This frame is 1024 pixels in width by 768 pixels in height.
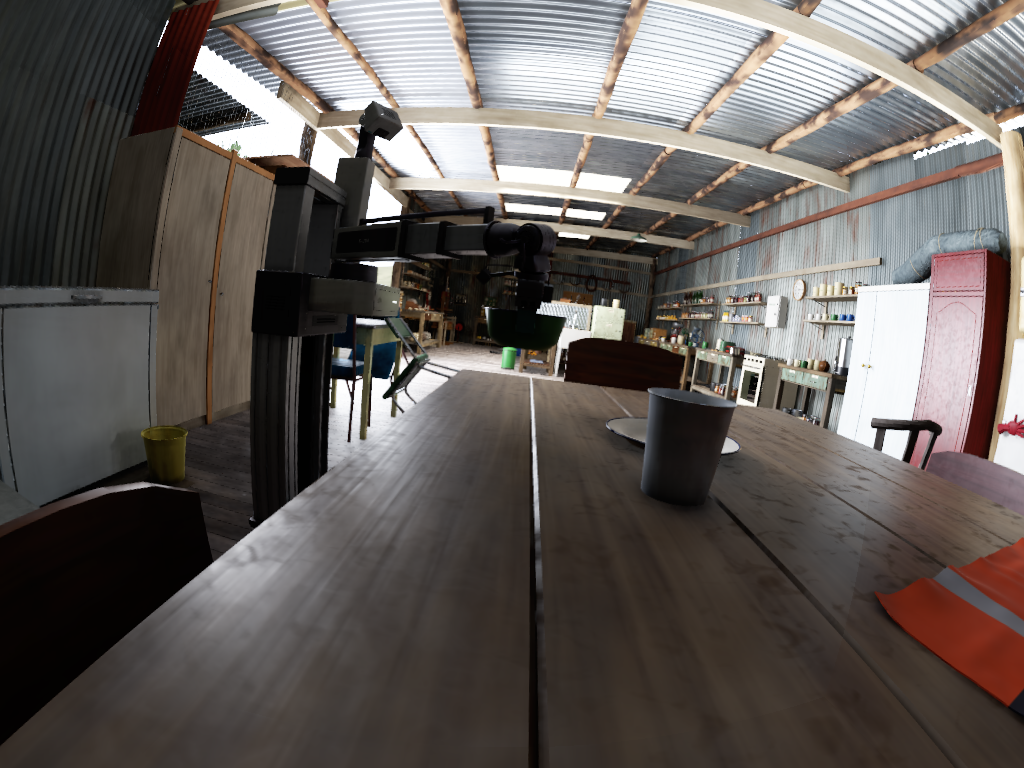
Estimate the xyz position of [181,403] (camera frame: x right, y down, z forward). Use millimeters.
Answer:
(-2089, 123, 2408)

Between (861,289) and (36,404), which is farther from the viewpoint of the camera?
(861,289)

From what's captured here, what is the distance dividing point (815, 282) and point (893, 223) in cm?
162.4

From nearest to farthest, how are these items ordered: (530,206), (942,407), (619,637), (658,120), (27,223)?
(619,637) < (27,223) < (942,407) < (658,120) < (530,206)

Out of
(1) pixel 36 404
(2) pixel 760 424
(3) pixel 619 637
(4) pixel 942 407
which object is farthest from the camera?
(4) pixel 942 407

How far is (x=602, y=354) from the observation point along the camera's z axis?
61.94 inches

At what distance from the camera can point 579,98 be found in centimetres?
404.6

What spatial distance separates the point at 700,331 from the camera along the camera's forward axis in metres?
9.298

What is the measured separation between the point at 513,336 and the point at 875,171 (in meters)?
5.399

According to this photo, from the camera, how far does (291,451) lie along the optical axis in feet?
3.966

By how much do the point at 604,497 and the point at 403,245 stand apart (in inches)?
32.53

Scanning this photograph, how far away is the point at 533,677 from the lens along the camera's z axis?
20.6 centimetres

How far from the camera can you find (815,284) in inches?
199.24

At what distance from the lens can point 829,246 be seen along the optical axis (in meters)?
4.714

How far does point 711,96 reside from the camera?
11.318ft

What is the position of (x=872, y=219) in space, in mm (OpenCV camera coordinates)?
(4018, -1833, 3830)

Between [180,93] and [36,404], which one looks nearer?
[36,404]

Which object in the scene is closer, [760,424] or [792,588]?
[792,588]

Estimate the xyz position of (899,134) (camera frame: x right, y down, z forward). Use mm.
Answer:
(3704, -2385, 2854)

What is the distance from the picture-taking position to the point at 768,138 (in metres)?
4.084

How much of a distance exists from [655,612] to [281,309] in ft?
3.706

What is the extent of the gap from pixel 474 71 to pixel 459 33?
807 millimetres

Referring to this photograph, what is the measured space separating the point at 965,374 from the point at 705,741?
3659 mm
